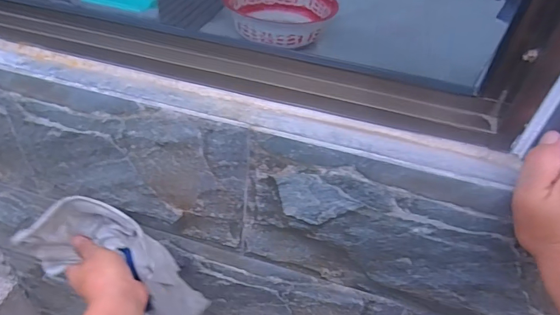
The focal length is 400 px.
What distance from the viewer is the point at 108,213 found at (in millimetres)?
458

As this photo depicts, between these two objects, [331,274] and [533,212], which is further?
[331,274]

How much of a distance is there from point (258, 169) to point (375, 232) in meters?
0.130

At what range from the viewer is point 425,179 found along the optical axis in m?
0.345

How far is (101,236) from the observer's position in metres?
0.480

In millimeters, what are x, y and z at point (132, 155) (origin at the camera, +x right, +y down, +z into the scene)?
(-157, -2, 420)

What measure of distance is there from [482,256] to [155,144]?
1.079 ft

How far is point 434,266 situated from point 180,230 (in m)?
0.282

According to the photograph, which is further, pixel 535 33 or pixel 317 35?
pixel 317 35

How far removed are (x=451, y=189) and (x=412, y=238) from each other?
72 mm

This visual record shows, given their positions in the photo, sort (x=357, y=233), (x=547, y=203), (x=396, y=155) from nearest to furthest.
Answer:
(x=547, y=203) → (x=396, y=155) → (x=357, y=233)

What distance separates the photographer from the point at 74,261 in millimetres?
459

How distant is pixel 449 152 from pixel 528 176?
0.064m

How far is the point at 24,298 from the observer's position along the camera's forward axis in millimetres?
738

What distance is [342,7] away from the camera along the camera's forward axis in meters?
2.402

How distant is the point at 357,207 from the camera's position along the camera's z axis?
386 millimetres

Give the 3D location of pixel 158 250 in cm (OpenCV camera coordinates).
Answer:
(-15.5, 11.8, 50.9)

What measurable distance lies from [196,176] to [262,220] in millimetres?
84

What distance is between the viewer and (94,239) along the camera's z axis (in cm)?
47.8

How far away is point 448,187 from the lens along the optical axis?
1.134 ft

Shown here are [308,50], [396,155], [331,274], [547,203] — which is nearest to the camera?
[547,203]

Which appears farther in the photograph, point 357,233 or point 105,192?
point 105,192

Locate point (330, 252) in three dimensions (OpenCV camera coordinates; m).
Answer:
(0.054, 0.102, 0.438)
